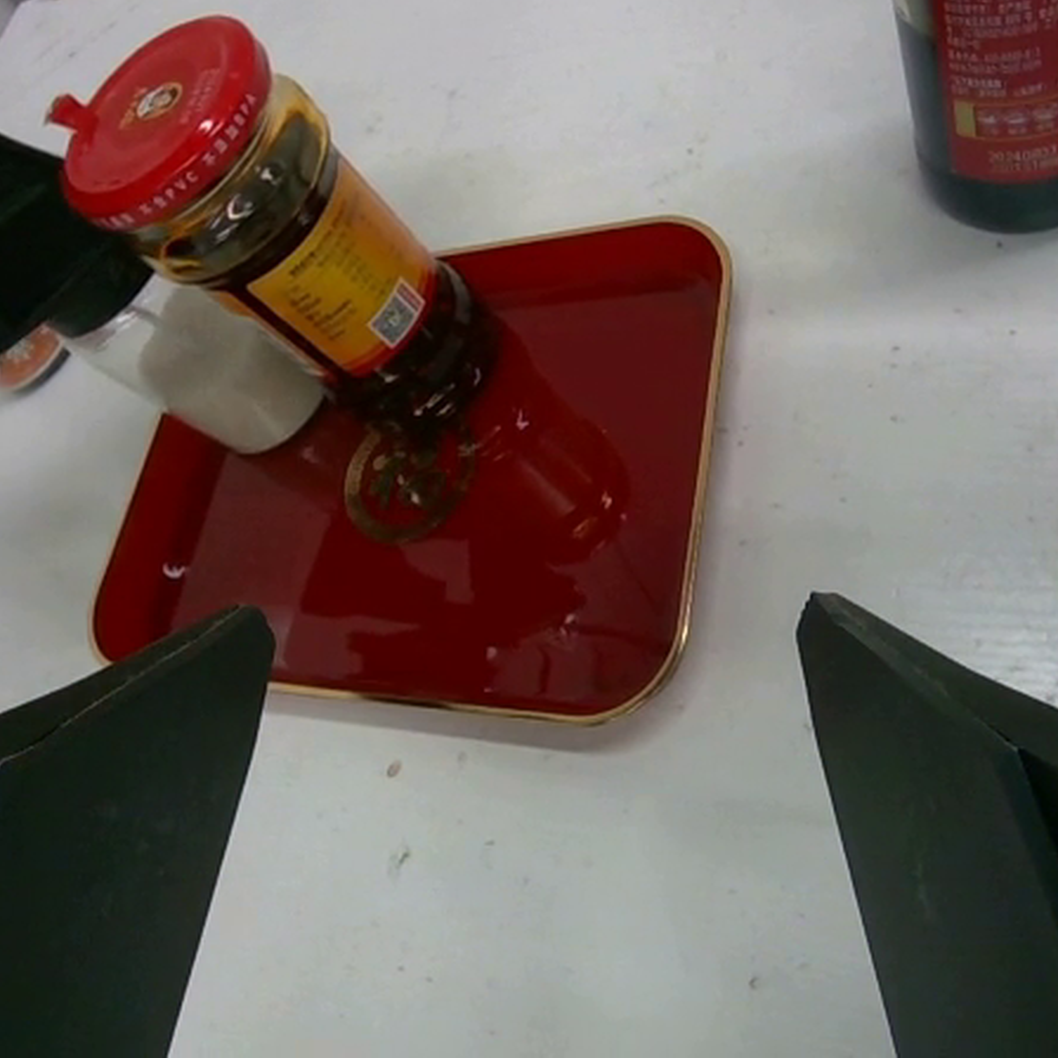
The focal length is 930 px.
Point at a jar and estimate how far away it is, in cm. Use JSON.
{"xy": [199, 154], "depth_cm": 22.6}
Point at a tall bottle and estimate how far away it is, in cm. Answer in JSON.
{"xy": [1035, 29], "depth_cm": 21.0}
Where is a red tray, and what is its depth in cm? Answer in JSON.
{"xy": [504, 572], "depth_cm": 30.0}
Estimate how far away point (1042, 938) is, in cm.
7.3
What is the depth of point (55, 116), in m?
0.249
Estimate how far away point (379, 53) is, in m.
0.456
